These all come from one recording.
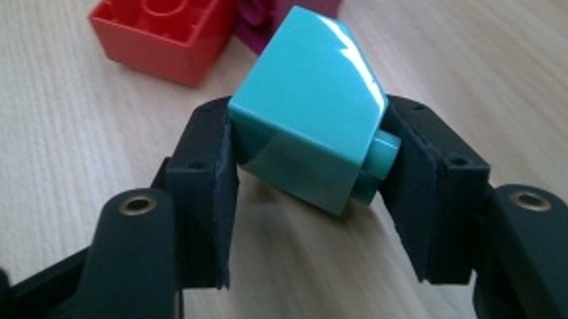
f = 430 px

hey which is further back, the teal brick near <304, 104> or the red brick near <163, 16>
the red brick
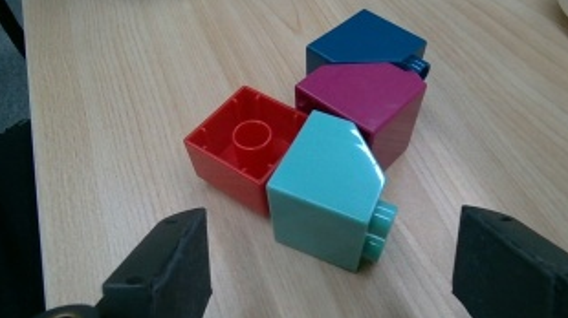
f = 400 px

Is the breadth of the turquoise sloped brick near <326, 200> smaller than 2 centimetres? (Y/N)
N
